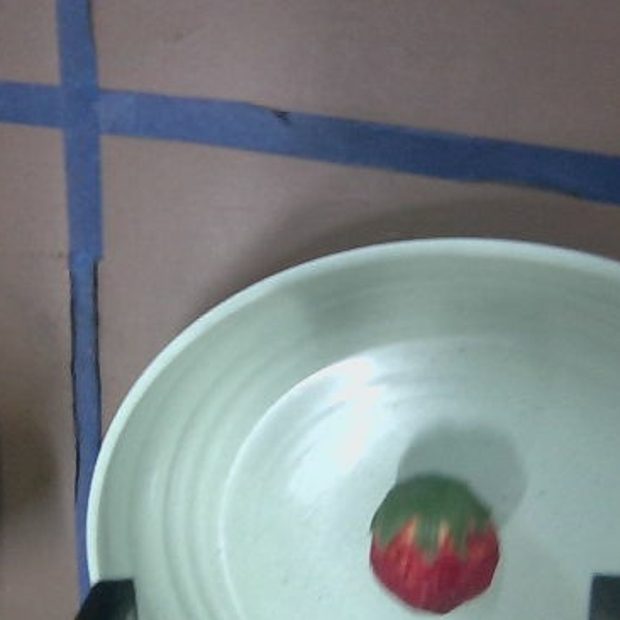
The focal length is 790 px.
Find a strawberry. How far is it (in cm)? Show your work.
Location: (432, 529)
Endpoints: (386, 497), (480, 591)
Size in pixels = √((480 − 386)² + (591 − 497)²) = 133 px
Physical size ≈ 3.3 cm
Distance = focal length × physical size / size in pixels = 790 × 3.3 / 133 = 19.6 cm
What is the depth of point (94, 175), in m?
0.195
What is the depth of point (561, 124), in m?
0.162
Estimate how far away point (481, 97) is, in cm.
16.4
